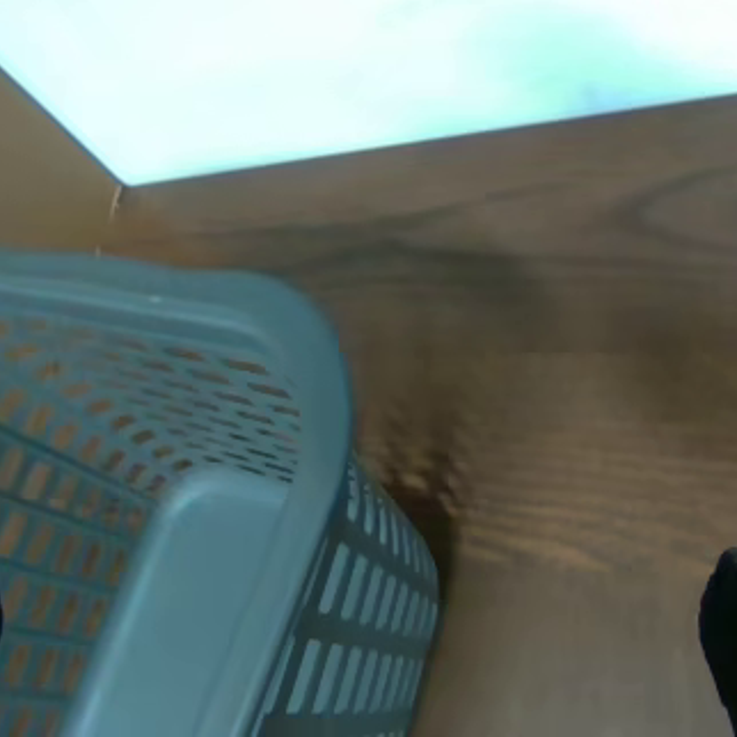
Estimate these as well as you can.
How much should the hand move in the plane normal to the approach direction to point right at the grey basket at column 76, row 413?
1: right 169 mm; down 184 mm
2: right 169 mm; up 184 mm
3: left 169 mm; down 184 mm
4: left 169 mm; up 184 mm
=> 3
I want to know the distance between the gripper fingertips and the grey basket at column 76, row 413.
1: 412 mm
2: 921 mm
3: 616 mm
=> 1
